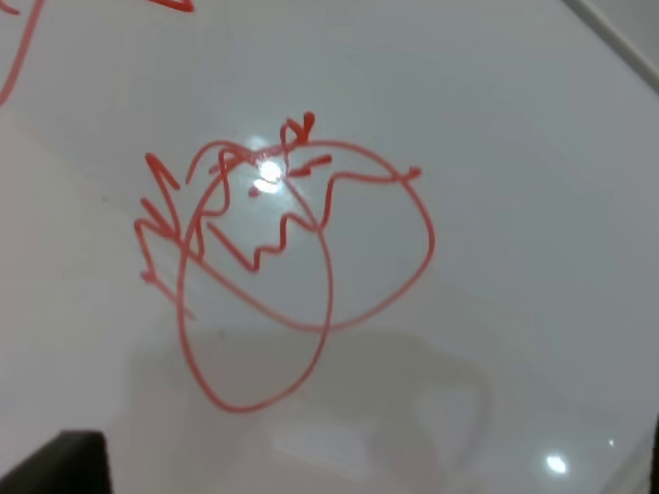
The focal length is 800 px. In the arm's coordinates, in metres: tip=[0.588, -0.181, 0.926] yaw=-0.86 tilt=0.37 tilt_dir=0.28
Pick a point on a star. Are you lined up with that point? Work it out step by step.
Star: at (13, 9)
Spot straight below the gripper: (270, 307)
Gap right in the picture ≈ -0.088 m
Gap up in the picture ≈ 0.105 m
Picture right, in the arm's axes = (cos(yaw), sin(yaw)) = (cos(-0.86), sin(-0.86)) = (0.652, -0.758)
Picture up, in the arm's axes = (-sin(yaw), cos(yaw)) = (0.758, 0.652)
Move = gap right × picture right + gap up × picture up = -0.088 × (0.652, -0.758) + 0.105 × (0.758, 0.652) = (0.022, 0.135) m
Goal = tip + move = (0.588, -0.181) + (0.022, 0.135) = (0.610, -0.046) m
Length of the move = √(0.022² + 0.135²) = 0.137 m
Lined up (within 0.02 m)? 0.137 ≥ 0.02, so no
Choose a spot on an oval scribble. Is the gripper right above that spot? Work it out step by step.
Oval scribble: at (283, 260)
Spot straight below the gripper: (270, 307)
Gap right in the picture ≈ 0.005 m
Gap up in the picture ≈ 0.018 m
Picture right, in the arm's axes = (cos(yaw), sin(yaw)) = (cos(-0.86), sin(-0.86)) = (0.652, -0.758)
Picture up, in the arm's axes = (-sin(yaw), cos(yaw)) = (0.758, 0.652)
Move = gap right × picture right + gap up × picture up = 0.005 × (0.652, -0.758) + 0.018 × (0.758, 0.652) = (0.017, 0.008) m
Goal = tip + move = (0.588, -0.181) + (0.017, 0.008) = (0.605, -0.173) m
Length of the move = √(0.017² + 0.008²) = 0.019 m
Lined up (within 0.02 m)? 0.019 < 0.02, so yes
